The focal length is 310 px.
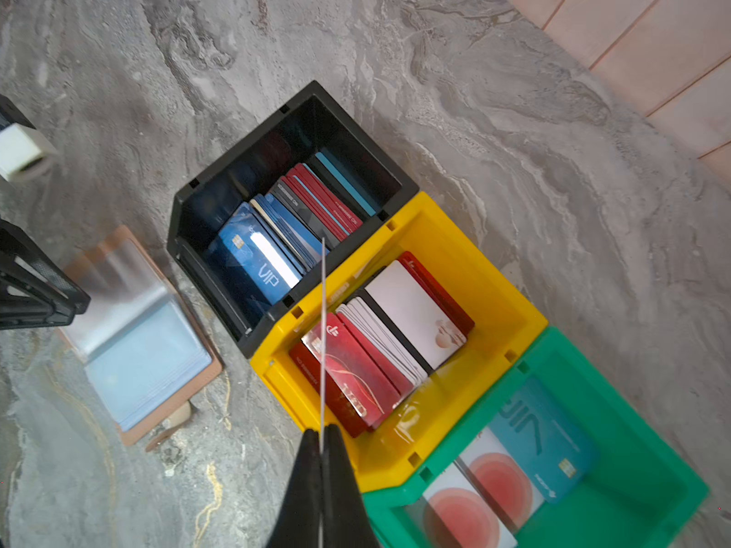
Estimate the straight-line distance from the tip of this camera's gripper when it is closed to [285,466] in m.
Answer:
0.20

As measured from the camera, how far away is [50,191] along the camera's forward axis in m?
0.27

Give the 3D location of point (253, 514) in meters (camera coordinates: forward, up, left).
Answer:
(0.248, -0.190, 0.095)

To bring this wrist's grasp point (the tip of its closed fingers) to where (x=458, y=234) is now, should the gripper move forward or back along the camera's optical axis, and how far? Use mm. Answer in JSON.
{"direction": "forward", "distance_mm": 134}

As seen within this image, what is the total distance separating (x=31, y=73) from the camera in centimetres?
29.4

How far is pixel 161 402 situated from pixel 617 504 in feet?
1.13

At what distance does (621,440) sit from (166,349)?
13.75 inches

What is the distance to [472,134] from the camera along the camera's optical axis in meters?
0.34

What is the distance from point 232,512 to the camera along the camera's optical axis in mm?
246

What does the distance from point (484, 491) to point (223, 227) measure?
30.5 cm

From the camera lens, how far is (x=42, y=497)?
0.23 metres

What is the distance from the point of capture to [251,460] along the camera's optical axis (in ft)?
0.84

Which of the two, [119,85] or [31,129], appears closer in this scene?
[31,129]

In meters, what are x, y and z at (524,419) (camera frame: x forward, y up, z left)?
(0.264, -0.107, -0.121)

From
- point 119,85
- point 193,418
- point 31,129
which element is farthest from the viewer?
point 119,85

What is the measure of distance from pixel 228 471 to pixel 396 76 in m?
0.40

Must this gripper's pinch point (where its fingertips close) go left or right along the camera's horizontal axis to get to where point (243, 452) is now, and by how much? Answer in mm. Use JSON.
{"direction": "left", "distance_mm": 91}

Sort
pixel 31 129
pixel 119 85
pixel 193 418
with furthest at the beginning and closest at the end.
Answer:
pixel 119 85, pixel 193 418, pixel 31 129

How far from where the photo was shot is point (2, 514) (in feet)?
0.72

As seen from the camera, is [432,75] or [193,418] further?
[432,75]

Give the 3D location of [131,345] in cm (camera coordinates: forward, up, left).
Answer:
(24.7, -6.1, 21.1)

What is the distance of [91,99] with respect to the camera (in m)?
0.30

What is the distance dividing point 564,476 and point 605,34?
0.41 m

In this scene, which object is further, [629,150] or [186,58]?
[629,150]

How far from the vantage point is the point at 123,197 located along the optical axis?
0.924 feet

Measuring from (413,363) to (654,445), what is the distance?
0.476 feet

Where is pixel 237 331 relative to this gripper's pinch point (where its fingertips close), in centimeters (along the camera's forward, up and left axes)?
(15.1, 0.3, 9.2)
